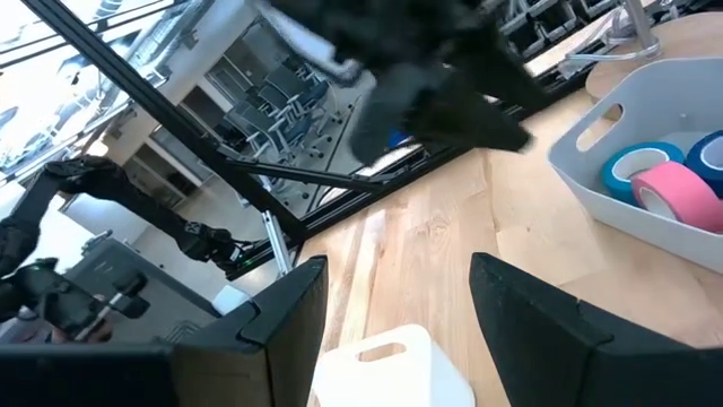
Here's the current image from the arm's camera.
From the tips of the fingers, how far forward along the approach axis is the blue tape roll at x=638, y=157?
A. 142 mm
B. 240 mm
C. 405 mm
B
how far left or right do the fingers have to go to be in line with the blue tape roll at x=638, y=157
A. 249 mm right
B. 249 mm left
A
